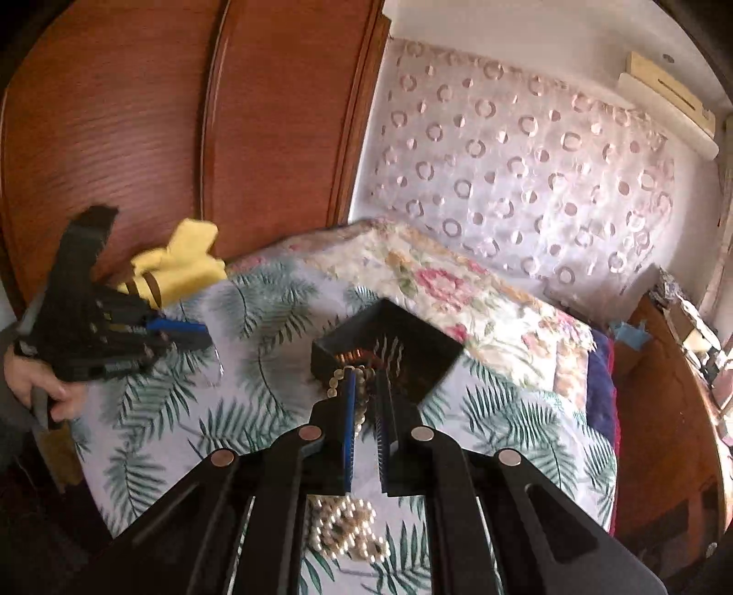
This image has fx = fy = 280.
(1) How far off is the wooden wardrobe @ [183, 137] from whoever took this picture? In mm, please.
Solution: Close to 606 mm.
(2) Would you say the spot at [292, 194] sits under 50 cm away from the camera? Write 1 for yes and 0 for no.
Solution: 0
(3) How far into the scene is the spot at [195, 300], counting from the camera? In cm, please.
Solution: Around 38.1 cm.
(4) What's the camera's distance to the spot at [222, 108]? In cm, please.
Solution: Roughly 62.6 cm from the viewpoint.
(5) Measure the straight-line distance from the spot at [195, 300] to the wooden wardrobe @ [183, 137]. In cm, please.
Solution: Just about 62.6 cm.
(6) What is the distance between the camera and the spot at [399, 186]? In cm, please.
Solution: Maybe 209.5 cm.
